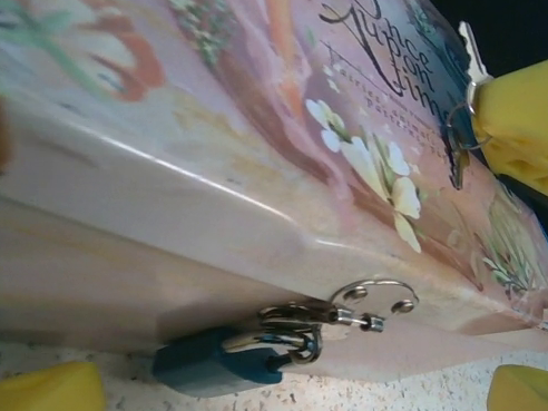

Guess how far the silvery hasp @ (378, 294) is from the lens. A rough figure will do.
8 cm, roughly.
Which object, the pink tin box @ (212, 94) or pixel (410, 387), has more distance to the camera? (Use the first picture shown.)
pixel (410, 387)
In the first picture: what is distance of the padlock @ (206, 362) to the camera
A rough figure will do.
10 cm, roughly.
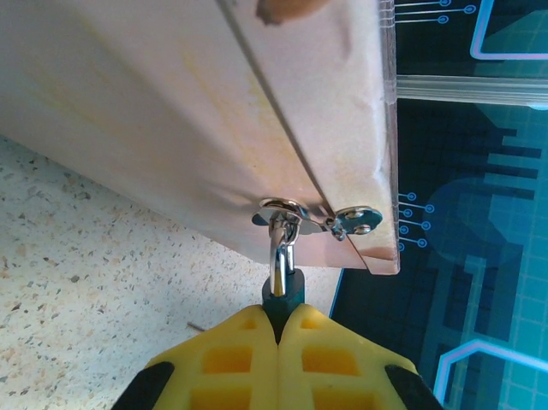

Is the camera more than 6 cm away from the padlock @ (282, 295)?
yep
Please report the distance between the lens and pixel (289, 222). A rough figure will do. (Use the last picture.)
Roughly 9 cm from the viewpoint.
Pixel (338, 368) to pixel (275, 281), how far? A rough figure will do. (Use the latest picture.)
Roughly 3 cm in a straight line.
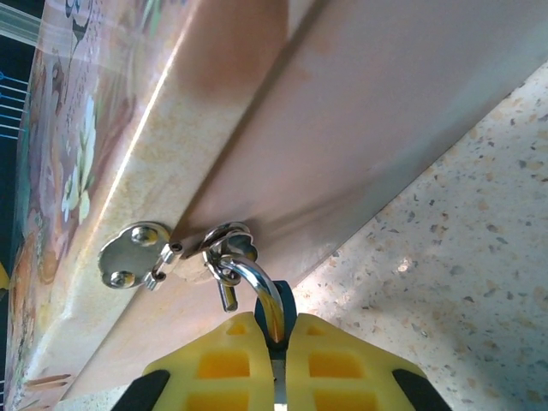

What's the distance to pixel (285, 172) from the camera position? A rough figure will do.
Roughly 7 cm.
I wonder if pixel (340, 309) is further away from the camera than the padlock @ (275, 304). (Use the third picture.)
yep
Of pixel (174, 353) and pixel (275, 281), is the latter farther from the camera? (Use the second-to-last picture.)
yep
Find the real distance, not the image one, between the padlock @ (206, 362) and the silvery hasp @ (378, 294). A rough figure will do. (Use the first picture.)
I'd say 5 cm.
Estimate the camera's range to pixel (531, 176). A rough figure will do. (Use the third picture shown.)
It's about 8 cm away.
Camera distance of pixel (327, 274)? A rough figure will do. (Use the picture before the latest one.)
Depth: 55 cm.
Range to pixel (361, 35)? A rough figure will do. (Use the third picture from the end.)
Maybe 13 cm.
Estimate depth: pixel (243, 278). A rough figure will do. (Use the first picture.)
That's 8 cm.
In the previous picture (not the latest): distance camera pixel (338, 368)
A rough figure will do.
Estimated at 7 cm.
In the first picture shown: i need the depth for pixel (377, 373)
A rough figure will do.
Pixel (377, 373) sits about 17 cm away.
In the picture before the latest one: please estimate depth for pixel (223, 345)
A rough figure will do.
I'd say 7 cm.
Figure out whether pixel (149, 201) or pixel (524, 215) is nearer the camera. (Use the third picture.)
Pixel (149, 201), it seems.
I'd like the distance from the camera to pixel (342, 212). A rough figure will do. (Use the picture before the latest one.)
Looks like 9 cm.
